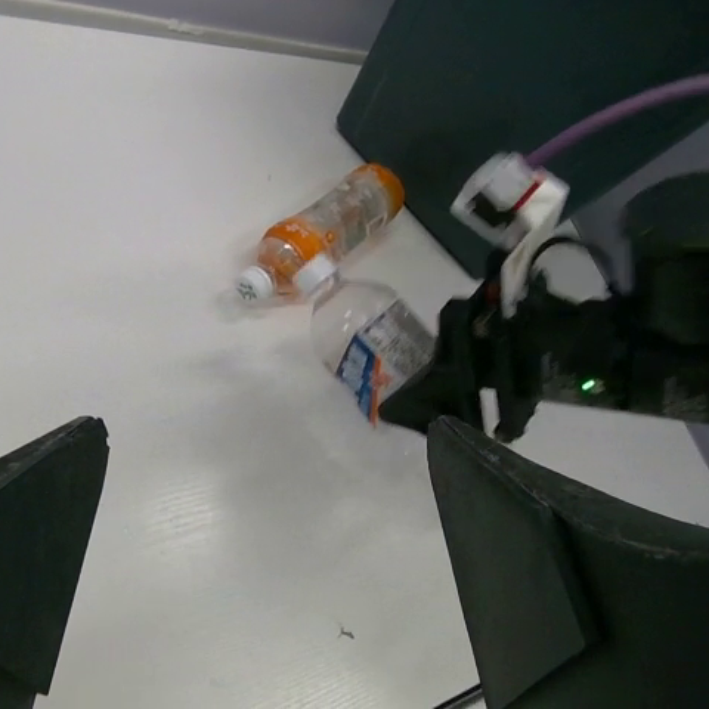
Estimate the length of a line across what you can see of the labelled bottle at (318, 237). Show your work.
True size ≈ 5.4 cm
Edge pixels: (301, 213), (336, 262)
Apparent size = sqrt((336 - 301)^2 + (262 - 213)^2) = 60 px
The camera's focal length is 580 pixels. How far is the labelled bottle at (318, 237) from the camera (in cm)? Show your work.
Distance = focal length * true size / apparent size = 580 * 5.4 / 60 = 52.2 cm
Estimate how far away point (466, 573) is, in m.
0.121
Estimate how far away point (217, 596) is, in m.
0.406
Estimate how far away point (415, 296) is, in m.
0.606
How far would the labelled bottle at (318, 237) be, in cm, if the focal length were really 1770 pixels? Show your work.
Distance = focal length * true size / apparent size = 1770 * 5.4 / 60 = 159.3 cm
